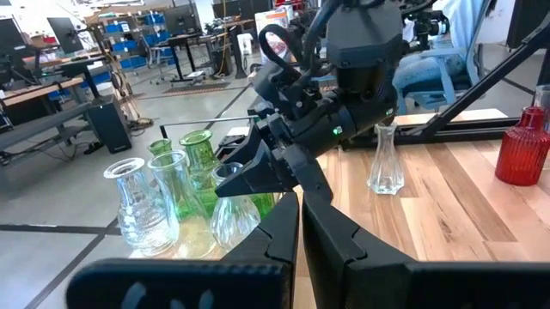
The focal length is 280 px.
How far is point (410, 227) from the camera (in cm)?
43.1
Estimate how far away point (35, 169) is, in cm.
321.0
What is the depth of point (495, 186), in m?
0.485
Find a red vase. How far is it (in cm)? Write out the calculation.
Location: (526, 141)
Edges: (512, 183), (537, 108)
Size in pixels = √((537 − 512)² + (183 − 108)²) = 79 px
Physical size ≈ 13.2 cm
Distance from the camera = focal length × physical size / size in pixels = 280 × 13.2 / 79 = 46.8 cm
